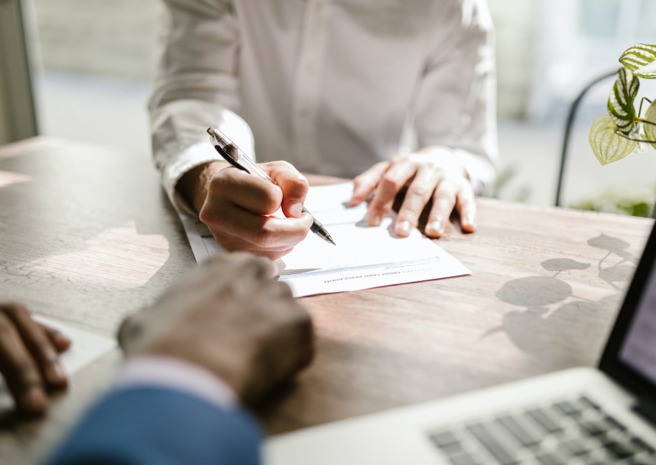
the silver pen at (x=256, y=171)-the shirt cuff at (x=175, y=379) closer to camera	the shirt cuff
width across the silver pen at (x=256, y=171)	1 cm
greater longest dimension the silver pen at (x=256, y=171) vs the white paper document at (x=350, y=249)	the white paper document
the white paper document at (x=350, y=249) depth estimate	68 cm
